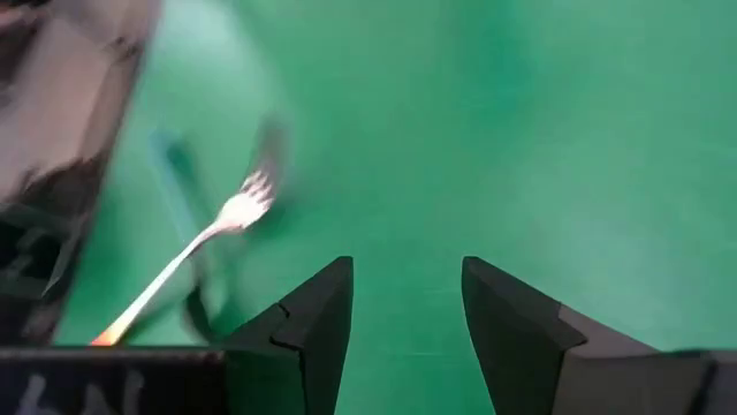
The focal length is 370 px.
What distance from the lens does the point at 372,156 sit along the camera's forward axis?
0.206m

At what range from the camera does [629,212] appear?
14.9 centimetres

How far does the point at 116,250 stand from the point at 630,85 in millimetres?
312

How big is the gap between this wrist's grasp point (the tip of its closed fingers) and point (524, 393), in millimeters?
45

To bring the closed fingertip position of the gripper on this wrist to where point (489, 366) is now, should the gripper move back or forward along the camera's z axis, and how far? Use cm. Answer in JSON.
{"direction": "back", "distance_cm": 2.1}

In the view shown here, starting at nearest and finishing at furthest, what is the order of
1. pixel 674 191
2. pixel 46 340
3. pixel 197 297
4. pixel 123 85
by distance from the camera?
1. pixel 674 191
2. pixel 197 297
3. pixel 46 340
4. pixel 123 85

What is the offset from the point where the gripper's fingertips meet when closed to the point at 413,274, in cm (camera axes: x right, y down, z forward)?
(0.7, 1.1, 6.0)

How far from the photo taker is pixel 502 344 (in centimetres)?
8.0

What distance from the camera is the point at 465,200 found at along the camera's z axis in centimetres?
17.6

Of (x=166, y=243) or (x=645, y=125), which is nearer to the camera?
(x=645, y=125)

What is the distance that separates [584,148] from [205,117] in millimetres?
249

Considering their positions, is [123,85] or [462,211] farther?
[123,85]

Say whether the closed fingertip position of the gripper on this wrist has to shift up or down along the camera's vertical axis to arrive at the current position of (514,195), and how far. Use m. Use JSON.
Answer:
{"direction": "up", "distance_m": 0.024}

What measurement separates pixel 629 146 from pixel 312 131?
16.5 cm

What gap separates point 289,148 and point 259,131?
0.032 m

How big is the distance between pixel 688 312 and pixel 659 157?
63 millimetres

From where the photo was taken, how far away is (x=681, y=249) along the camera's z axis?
13.8cm

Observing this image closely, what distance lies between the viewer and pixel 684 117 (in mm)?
158

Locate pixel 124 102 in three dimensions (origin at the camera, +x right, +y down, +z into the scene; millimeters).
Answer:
(-228, -97, 338)

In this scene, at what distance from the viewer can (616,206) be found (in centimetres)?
15.2

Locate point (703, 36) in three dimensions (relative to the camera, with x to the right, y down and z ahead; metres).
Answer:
(0.149, -0.079, 0.170)

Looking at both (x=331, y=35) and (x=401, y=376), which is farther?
(x=331, y=35)

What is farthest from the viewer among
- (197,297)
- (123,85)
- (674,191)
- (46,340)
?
(123,85)

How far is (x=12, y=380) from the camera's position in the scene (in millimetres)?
36

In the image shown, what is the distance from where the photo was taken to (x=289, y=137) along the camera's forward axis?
23.5cm

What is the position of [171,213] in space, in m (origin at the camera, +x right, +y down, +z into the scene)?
(-0.134, 0.003, 0.245)

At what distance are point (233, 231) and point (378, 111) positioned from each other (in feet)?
0.344
